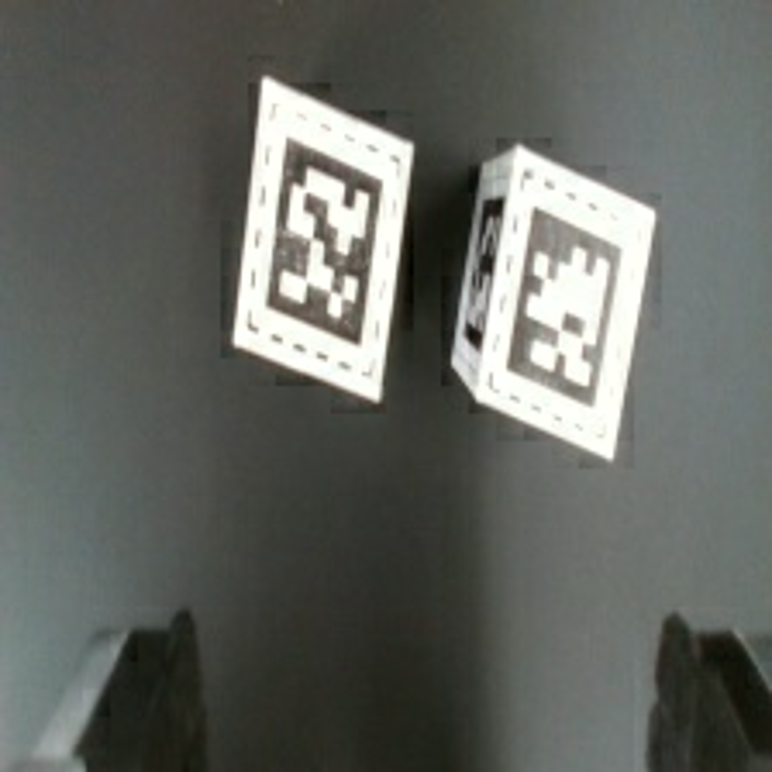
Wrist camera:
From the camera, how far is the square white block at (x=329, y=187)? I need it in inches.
4.3 inches
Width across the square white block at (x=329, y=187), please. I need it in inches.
1.2 inches
